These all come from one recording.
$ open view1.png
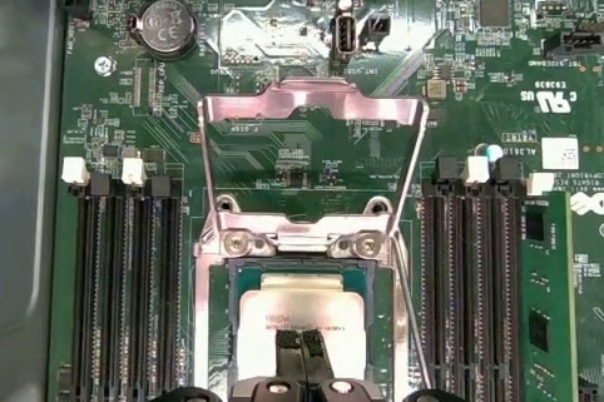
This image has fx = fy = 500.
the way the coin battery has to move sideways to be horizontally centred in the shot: right.
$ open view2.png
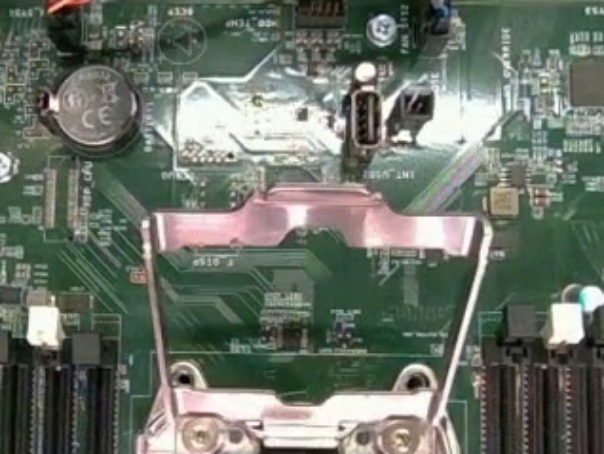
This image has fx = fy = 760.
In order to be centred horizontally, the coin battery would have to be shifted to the right.
